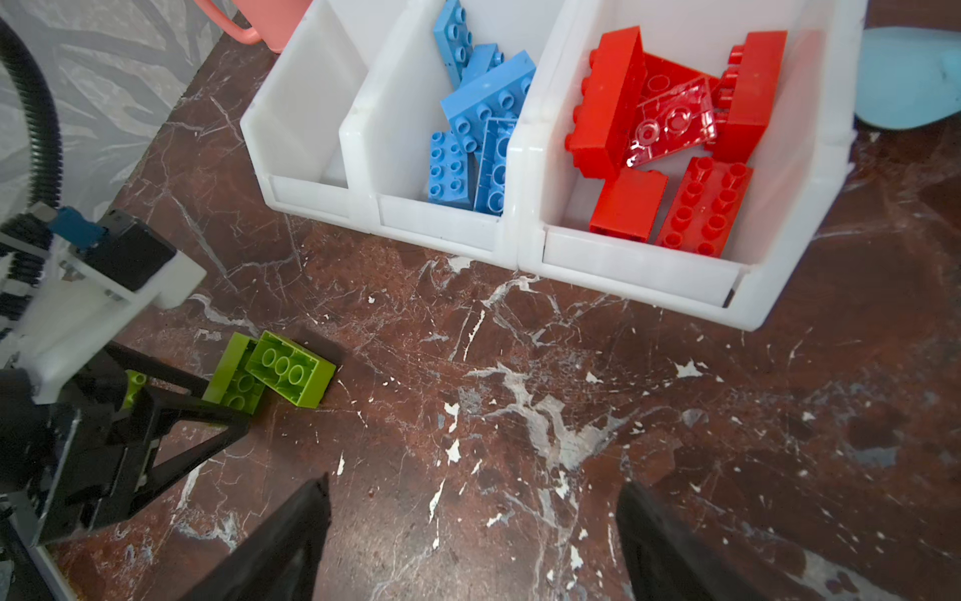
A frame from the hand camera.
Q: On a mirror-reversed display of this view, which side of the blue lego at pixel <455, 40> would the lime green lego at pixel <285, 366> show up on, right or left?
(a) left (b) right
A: b
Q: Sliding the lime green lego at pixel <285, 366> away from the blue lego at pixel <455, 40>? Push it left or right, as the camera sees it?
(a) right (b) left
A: b
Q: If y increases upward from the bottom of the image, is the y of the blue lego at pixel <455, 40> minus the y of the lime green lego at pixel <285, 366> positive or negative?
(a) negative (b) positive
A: b
